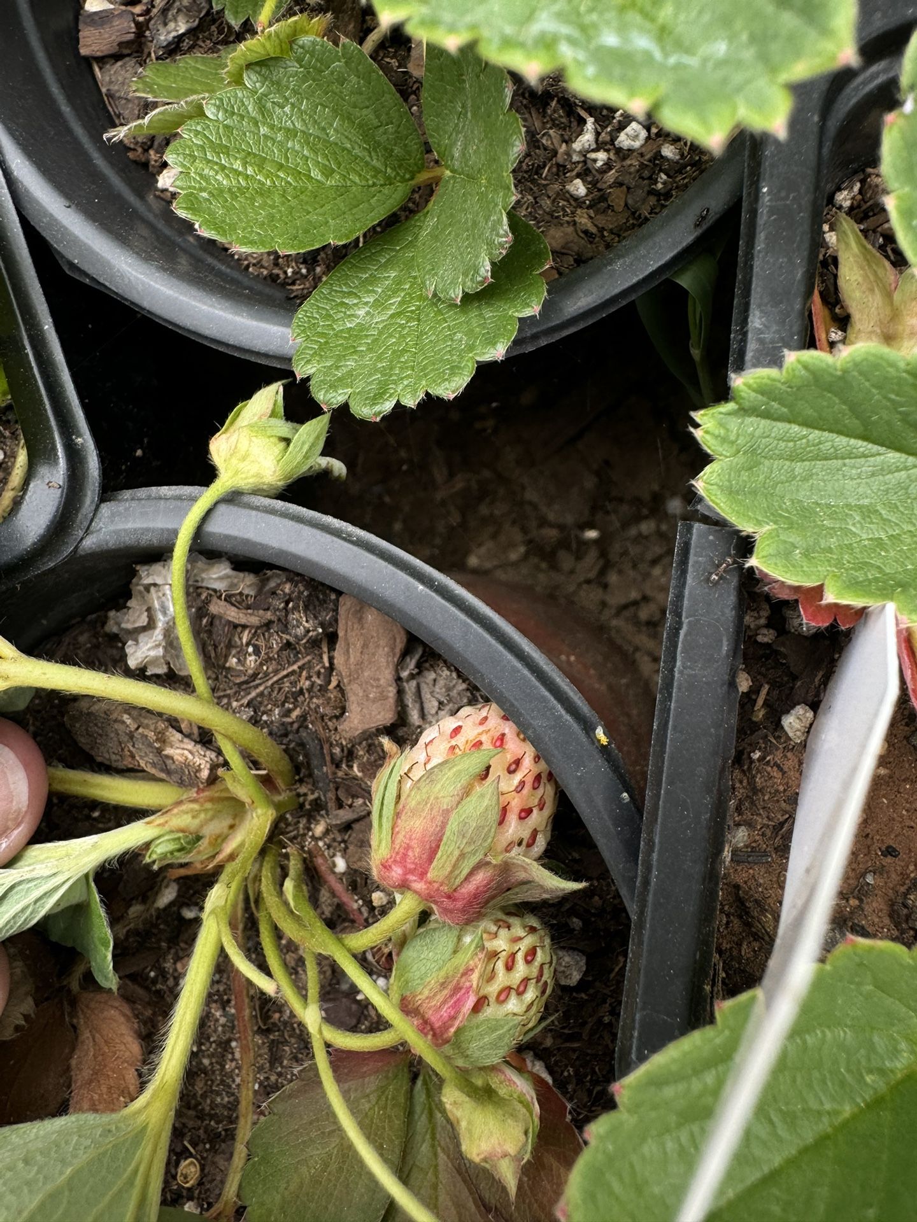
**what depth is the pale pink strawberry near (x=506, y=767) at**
The z-distance from the camera to the pale pink strawberry near (x=506, y=767) is 158 mm.

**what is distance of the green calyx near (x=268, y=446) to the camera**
Looking through the camera, the green calyx near (x=268, y=446) is about 163 mm away.

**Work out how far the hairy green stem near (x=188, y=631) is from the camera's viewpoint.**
Seen from the camera, the hairy green stem near (x=188, y=631) lies at a depth of 165 mm.

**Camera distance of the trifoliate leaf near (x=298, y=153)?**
The z-distance from the camera to the trifoliate leaf near (x=298, y=153) is 163 mm.

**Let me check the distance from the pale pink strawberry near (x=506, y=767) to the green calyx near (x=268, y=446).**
The vector from the pale pink strawberry near (x=506, y=767) to the green calyx near (x=268, y=446) has a length of 50 mm.

